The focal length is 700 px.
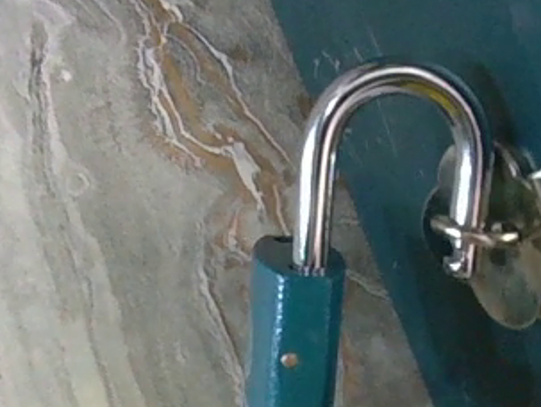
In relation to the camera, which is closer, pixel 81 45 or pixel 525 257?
pixel 525 257

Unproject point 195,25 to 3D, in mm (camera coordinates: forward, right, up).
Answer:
(117, -12, 29)

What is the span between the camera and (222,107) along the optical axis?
118 millimetres

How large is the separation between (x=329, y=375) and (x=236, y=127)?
5.3cm

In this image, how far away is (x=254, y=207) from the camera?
0.387 feet

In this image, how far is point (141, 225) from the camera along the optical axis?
11.3 cm

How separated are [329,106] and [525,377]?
4.6 centimetres

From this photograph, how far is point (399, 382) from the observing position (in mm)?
122

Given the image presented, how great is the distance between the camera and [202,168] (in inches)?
4.57

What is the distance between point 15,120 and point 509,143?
74 millimetres

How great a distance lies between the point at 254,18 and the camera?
0.394ft

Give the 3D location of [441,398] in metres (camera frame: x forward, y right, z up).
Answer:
(0.119, 0.030, -0.034)

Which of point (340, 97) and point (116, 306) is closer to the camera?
point (340, 97)

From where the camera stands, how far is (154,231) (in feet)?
0.37

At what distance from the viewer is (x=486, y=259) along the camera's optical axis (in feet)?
0.27

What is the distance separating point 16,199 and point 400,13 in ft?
0.21

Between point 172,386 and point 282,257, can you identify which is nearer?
point 282,257

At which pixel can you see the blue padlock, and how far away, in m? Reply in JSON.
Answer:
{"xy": [293, 361], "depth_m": 0.076}
